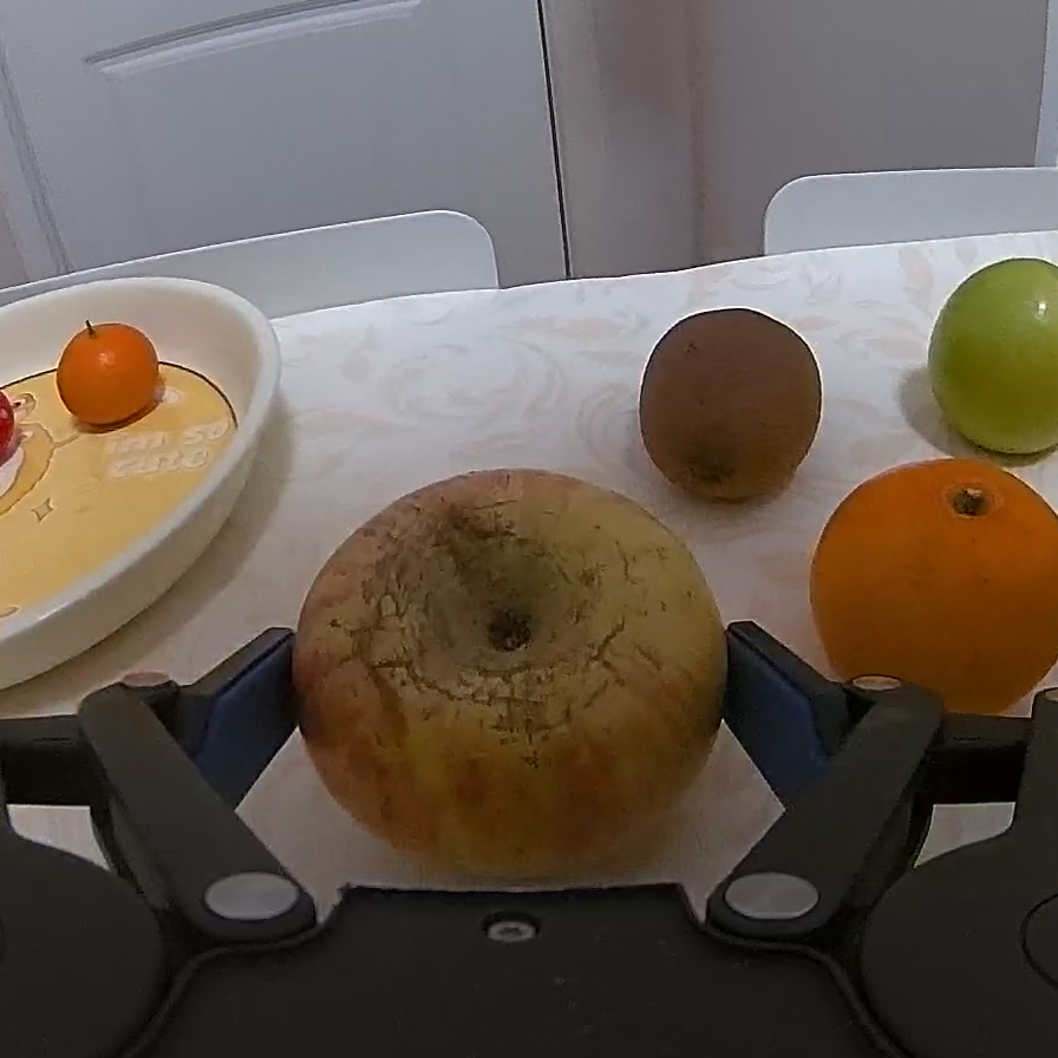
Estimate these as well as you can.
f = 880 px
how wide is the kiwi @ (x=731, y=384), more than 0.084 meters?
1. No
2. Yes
1
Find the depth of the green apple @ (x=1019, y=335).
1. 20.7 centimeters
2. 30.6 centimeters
1
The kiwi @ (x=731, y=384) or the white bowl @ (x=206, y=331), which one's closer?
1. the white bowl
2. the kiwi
2
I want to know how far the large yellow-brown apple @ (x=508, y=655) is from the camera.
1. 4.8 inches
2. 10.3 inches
1
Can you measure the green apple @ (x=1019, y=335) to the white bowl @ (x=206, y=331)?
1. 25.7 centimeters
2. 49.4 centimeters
1
